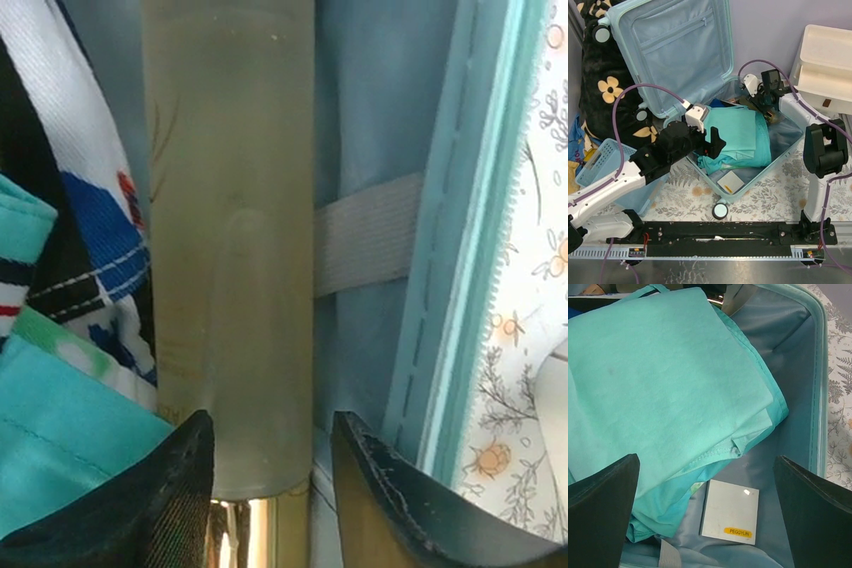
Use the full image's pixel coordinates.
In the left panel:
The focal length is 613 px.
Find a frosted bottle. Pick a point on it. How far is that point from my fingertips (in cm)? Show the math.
Where the fingertips would meet: pixel (274, 421), depth ≈ 14.9 cm
Frosted bottle: pixel (231, 212), depth ≈ 14.6 cm
Forward = object depth - fingertip depth = 14.6 - 14.9 = -0.3 cm
Right of the fingertips ≈ -1.0 cm
Down from the fingertips ≈ -5.0 cm
Straight-line distance = √(forward² + right² + down²) = √((-0.3)² + (-1.0)² + (-5.0)²) = 5.1 cm
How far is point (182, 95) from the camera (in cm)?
14.2
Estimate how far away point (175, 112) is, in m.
0.143
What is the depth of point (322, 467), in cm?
17.3
